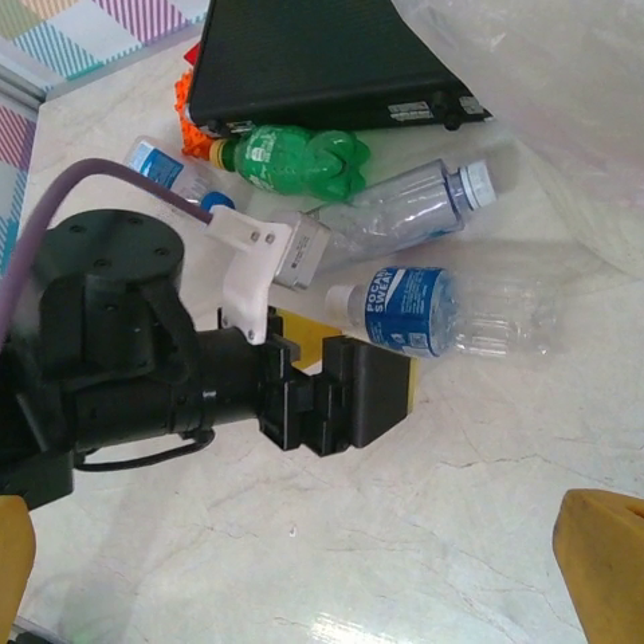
[request] A crop window starts centred on the image; to bring it closer to the small bottle at column 177, row 173, should it slide left or right?
[reply] Left
[request] Which of the small bottle at column 177, row 173 or the green bottle at column 287, row 160 would come nearer the other if slid leftward in the camera's view?
[reply] The green bottle
